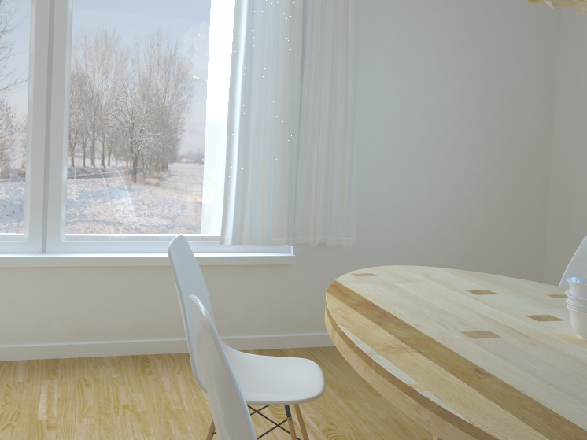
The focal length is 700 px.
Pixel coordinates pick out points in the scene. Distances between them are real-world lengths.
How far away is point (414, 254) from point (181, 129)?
159 centimetres

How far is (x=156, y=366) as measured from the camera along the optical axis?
366 cm

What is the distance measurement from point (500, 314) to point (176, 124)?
87.6 inches

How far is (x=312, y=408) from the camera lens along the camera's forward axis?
10.7 feet

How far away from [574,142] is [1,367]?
3481 millimetres

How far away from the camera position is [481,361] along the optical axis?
171cm

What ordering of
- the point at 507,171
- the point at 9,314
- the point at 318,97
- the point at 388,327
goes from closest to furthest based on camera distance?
the point at 388,327, the point at 9,314, the point at 318,97, the point at 507,171

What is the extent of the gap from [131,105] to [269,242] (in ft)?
3.48

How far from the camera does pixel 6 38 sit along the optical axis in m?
3.47

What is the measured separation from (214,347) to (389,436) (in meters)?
1.89

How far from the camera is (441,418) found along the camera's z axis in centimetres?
143

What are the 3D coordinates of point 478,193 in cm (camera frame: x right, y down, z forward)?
(114, -17, 435)

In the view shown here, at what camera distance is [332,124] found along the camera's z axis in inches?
155

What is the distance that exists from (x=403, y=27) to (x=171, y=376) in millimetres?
2345

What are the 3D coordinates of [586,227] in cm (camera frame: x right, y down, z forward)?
(173, 4, 420)

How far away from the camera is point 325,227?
395 centimetres

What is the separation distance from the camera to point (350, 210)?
4.02m

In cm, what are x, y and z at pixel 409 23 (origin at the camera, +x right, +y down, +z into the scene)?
(69, -116, 405)

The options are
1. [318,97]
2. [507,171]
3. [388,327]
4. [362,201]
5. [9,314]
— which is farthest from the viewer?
[507,171]

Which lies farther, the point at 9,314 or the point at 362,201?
the point at 362,201

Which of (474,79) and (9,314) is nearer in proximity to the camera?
(9,314)

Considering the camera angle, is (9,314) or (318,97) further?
(318,97)

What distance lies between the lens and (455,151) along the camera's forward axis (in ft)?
14.0
